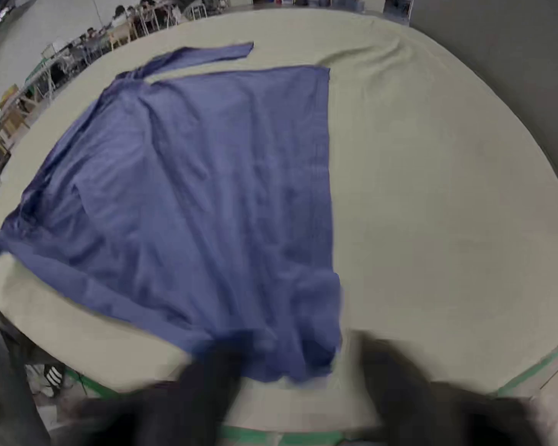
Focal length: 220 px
[request] Compare the depth of the spot at (320, 109) and the spot at (260, 174). Which is farther? Answer in a sentence.
[reply] The spot at (320, 109) is the more distant one.
[request] Is the spot at (215, 187) or is the spot at (186, 118) the farther one from the camera? Tell me briefly.
[reply] The spot at (186, 118).
[request] For the spot at (201, 97) and the spot at (339, 130), whose distance to the camera is larger? Answer in a sentence.
[reply] The spot at (201, 97) is the farther one.
[request] Estimate depth: the spot at (191, 161). Tell me briefly.
[reply] Close to 219 millimeters.
[request] The spot at (186, 118) from the spot at (260, 174), distance? Answer in a sentence.
[reply] My estimate is 148 millimeters.
